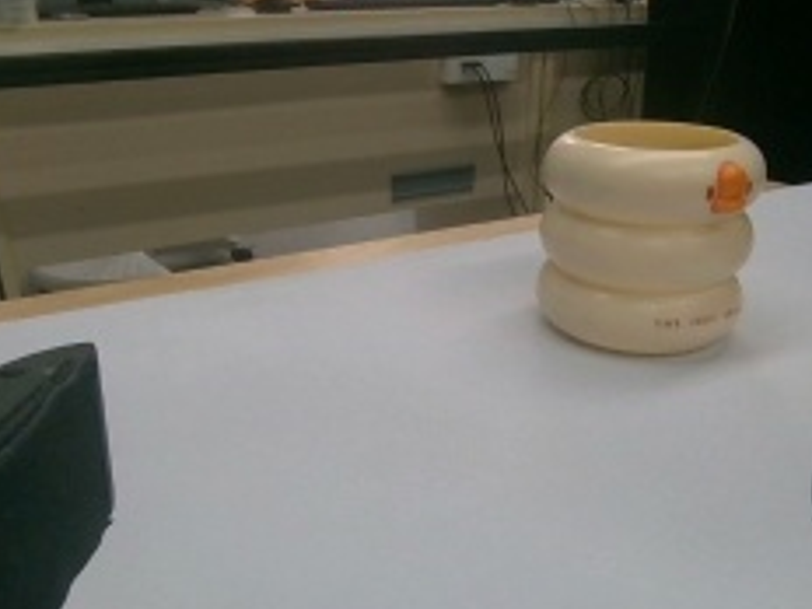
(1) Poking the cup so it moves away from the image's vertical centre line: right or left side?
Solution: Left.
(2) Does the cup fall inside the right half of the frame?
Solution: Yes.
